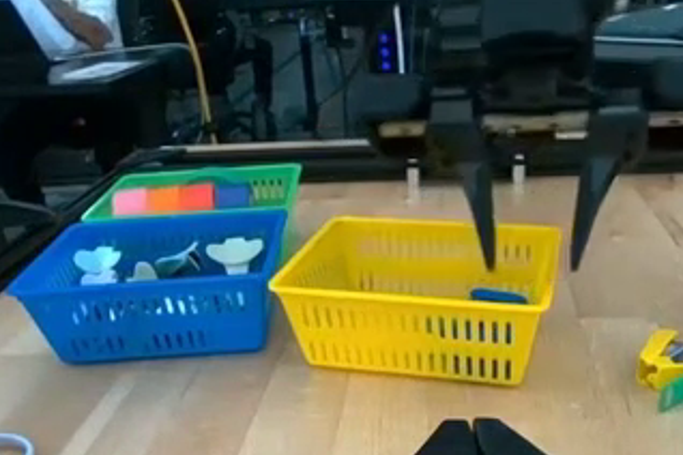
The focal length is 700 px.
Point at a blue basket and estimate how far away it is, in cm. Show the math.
Pixel: (202, 314)
Edge pixels: (16, 298), (267, 279)
Span in the image = sqrt((267 - 16)**2 + (298 - 279)**2) = 252 px
Physical span ~ 14.3 cm
Distance = focal length * physical span / span in the image = 700 * 14.3 / 252 = 39.7 cm
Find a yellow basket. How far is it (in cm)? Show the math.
Pixel: (411, 303)
Edge pixels: (273, 281), (547, 308)
Span in the image = sqrt((547 - 273)**2 + (308 - 281)**2) = 275 px
Physical span ~ 15.2 cm
Distance = focal length * physical span / span in the image = 700 * 15.2 / 275 = 38.7 cm
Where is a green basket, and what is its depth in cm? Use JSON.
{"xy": [258, 179], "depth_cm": 58.6}
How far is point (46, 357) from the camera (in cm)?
43.6
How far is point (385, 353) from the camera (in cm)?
38.5
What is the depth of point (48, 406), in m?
0.387
